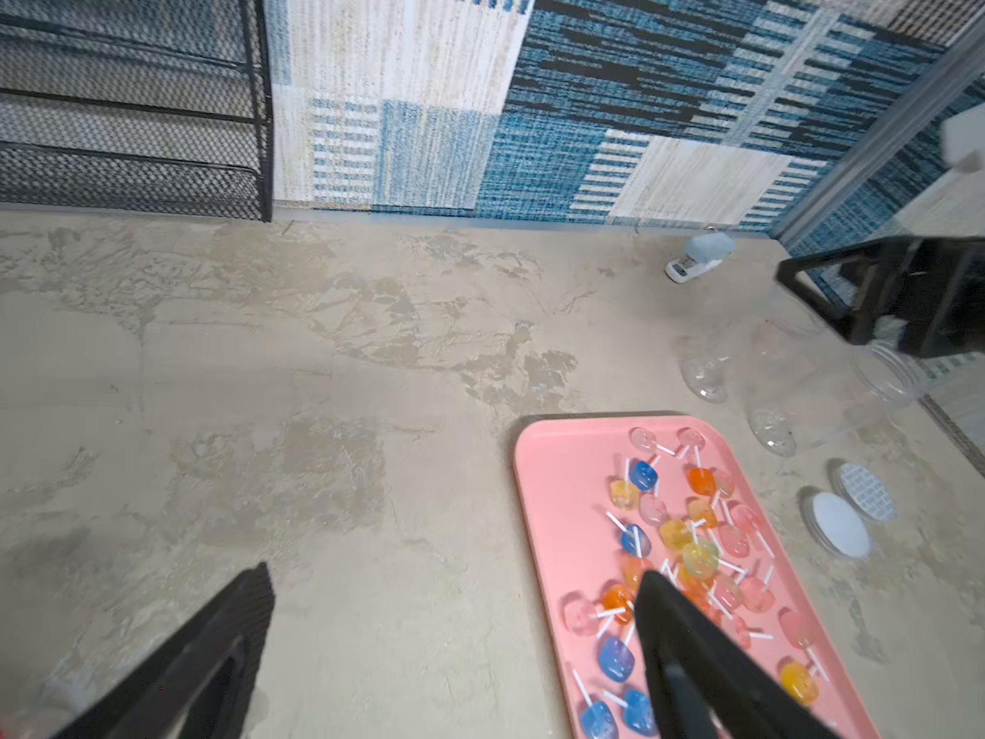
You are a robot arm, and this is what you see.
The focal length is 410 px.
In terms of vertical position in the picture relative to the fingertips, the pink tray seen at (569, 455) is further up.
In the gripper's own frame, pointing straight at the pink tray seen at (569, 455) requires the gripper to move down.
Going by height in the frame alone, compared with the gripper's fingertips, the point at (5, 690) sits lower.
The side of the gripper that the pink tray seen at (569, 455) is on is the right.
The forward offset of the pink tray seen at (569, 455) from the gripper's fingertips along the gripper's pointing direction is 21.7 centimeters.
